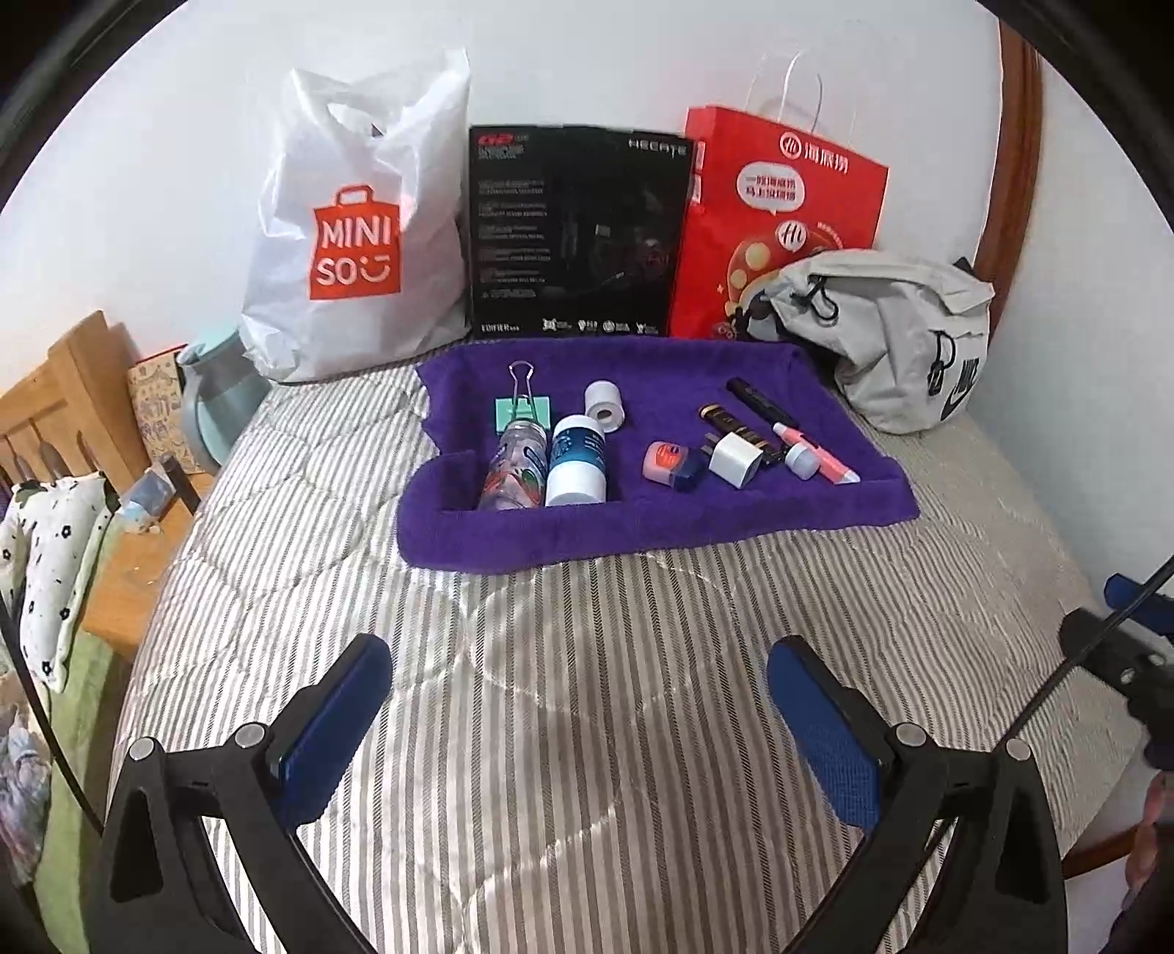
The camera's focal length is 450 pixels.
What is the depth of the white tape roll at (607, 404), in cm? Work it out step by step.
True span ≈ 4.1 cm
Edge pixels: (597, 381), (608, 432)
Span in the image = √((608 - 597)² + (432 - 381)²) = 52 px
Distance from the camera = focal length × true span / span in the image = 450 × 4.1 / 52 = 35.5 cm
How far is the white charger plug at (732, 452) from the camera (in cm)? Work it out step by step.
True span ≈ 3.4 cm
Edge pixels: (717, 476), (743, 437)
Span in the image = √((743 - 717)² + (476 - 437)²) = 47 px
Distance from the camera = focal length × true span / span in the image = 450 × 3.4 / 47 = 32.6 cm
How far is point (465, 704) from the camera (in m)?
0.203
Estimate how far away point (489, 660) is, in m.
0.220
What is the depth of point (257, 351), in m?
0.358
